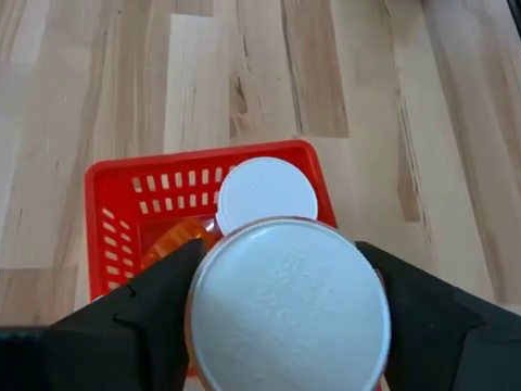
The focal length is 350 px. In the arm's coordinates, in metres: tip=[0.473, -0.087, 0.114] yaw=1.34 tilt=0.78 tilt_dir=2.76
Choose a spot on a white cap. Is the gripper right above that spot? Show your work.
White cap: pixel (290, 322)
Where the gripper would land: (283, 259)
Error right in the image ~ -0.006 m
Error up in the image ~ -0.021 m
Image right, in the arm's axes = (cos(yaw), sin(yaw)) = (cos(1.34), sin(1.34)) = (0.229, 0.973)
Image up, in the arm's axes = (-sin(yaw), cos(yaw)) = (-0.973, 0.229)
Move = error right * image right + error up * image up = -0.006 * (0.229, 0.973) + (-0.021) * (-0.973, 0.229) = (0.019, -0.011) m
Target = tip + move = (0.473, -0.087) + (0.019, -0.011) = (0.492, -0.098) m
Distance to move = sqrt(0.019**2 + (-0.011)**2) = 0.022 m
Lined up (within 0.02 m)? 0.022 >= 0.02, so no
